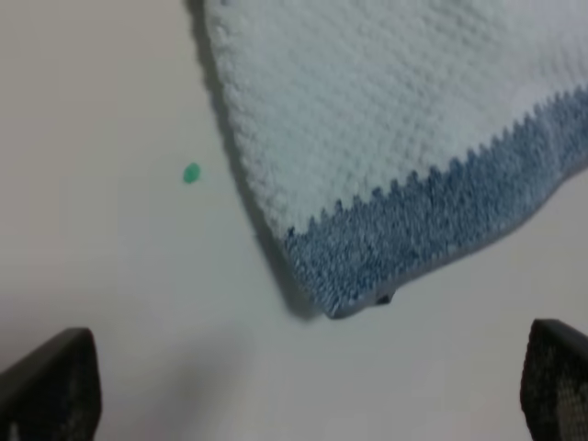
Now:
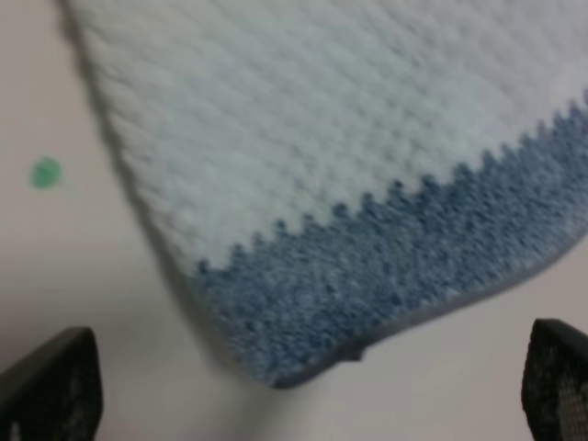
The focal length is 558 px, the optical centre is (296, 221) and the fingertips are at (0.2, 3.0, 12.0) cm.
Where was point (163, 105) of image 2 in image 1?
[270, 127]
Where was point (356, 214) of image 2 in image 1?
[387, 194]
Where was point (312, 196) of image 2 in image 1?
[359, 183]
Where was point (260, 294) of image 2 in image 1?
[325, 251]
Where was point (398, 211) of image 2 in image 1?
[414, 191]
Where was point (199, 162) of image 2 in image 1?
[289, 162]
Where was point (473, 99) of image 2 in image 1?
[459, 115]
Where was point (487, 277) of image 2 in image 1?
[475, 236]
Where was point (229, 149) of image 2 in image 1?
[306, 153]
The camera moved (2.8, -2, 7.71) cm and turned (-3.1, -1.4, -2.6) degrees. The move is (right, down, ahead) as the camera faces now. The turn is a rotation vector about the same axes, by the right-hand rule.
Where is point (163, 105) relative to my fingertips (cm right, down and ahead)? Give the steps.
In image 1: (270, 127)
Lens distortion: small
Corrected for the turn = (270, 127) rotated by (3.1, 1.4, 2.6) degrees = (288, 95)
Parallax in x = 288 - 163 = 125 px
Pixels from centre = 288 - 296 = -8 px
Depth = (focal length × move right - pixels from centre × move ahead) / parallax = (558 × 2.8 - (-8) × 7.71) / 125 = (1562.4 - (-61.68)) / 125 = 1624.08 / 125 = 13.0 cm
Right of the camera = (x - centre x) × depth / focal length = (163 - 296) × 13.0 / 558 = -3.1 cm
Down from the camera = (y - centre y) × depth / focal length = (105 - 221) × 13.0 / 558 = -2.7 cm
From the fingertips = (right, down, depth) - fingertips = (-3.1, -2.7, 13.0) - (0.2, 3.0, 12.0) = (-3.3, -5.7, 1.0) cm
Between the fingers? no
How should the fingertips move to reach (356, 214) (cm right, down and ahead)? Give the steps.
In image 1: (387, 194)
Lens distortion: small
Corrected for the turn = (387, 194) rotated by (3.1, 1.4, 2.6) degrees = (403, 168)
Parallax in x = 403 - 356 = 47 px
Pixels from centre = 403 - 296 = 107 px
Depth = (focal length × move right - pixels from centre × move ahead) / parallax = (558 × 2.8 - 107 × 7.71) / 47 = (1562.4 - 824.97) / 47 = 737.43 / 47 = 15.7 cm
Right of the camera = (x - centre x) × depth / focal length = (356 - 296) × 15.7 / 558 = 1.7 cm
Down from the camera = (y - centre y) × depth / focal length = (214 - 221) × 15.7 / 558 = -0.2 cm
From the fingertips = (right, down, depth) - fingertips = (1.7, -0.2, 15.7) - (0.2, 3.0, 12.0) = (1.5, -3.2, 3.7) cm
Between the fingers? no
